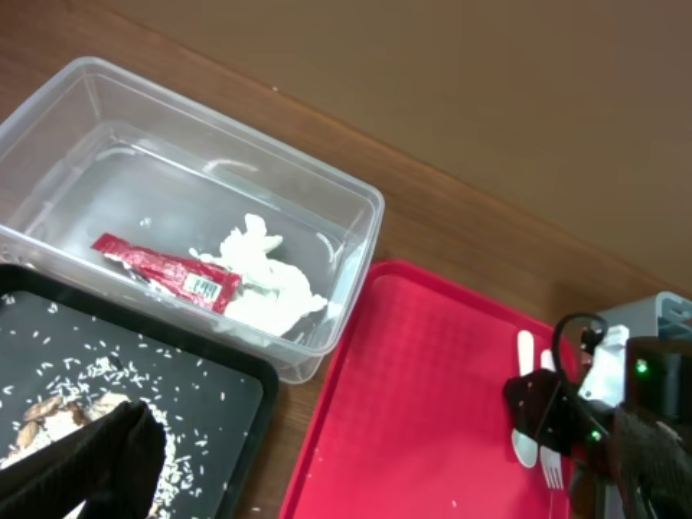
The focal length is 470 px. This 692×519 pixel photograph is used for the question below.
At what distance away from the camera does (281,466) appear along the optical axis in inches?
17.42

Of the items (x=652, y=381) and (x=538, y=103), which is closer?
(x=652, y=381)

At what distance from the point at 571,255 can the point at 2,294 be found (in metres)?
0.667

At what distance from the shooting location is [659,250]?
64.3 centimetres

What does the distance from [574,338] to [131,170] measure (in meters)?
0.572

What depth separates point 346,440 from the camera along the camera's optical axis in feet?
1.525

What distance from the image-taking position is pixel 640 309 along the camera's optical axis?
54.2 centimetres

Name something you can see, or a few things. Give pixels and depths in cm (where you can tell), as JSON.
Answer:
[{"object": "black tray", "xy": [235, 389], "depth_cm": 45.9}, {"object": "red wrapper", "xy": [163, 271], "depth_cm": 45.4}, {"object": "clear tub", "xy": [26, 144]}, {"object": "white spoon", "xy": [525, 453], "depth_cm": 49.9}]

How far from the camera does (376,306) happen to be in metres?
0.534

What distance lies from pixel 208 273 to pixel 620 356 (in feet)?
1.304

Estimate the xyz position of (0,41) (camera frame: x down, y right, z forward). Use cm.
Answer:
(-24.1, -37.9, 54.7)

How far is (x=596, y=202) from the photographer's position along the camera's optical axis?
61.1 cm

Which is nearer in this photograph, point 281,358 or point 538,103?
point 281,358

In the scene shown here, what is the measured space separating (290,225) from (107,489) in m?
0.468

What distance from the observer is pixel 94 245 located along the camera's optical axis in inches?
18.01

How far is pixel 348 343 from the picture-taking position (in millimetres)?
505

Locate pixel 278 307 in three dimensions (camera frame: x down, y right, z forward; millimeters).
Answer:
(48, -66, 478)

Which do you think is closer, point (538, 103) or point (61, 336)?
point (61, 336)
